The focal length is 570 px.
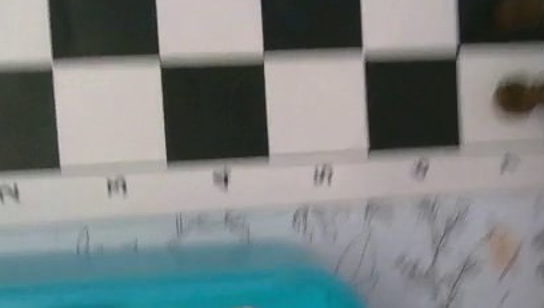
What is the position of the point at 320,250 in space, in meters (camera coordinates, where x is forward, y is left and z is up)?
(0.215, -0.018, -0.036)

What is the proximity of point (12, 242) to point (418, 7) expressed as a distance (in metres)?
0.171

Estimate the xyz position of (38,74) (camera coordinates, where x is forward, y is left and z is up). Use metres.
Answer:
(0.196, 0.081, 0.028)

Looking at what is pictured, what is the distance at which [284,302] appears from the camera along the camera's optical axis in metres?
0.211

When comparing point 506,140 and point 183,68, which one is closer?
point 183,68

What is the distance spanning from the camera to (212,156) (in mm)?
206

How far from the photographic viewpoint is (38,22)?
19.6 cm

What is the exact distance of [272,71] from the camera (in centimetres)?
21.0

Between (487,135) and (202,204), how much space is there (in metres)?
0.112

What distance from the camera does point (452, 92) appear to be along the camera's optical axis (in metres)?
0.222

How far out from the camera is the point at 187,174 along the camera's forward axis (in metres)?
0.205

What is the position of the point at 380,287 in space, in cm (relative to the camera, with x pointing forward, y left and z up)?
(21.9, -4.1, -5.1)

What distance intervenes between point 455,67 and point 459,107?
0.015 metres

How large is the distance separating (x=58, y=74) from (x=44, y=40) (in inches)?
0.48

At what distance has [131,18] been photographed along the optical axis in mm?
201

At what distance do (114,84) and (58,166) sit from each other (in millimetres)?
35

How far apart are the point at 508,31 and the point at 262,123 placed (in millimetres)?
102

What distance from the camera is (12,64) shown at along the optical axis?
0.195m

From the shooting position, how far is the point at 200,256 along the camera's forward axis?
19.3cm

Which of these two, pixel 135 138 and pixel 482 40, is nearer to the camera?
pixel 135 138

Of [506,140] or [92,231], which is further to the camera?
[506,140]
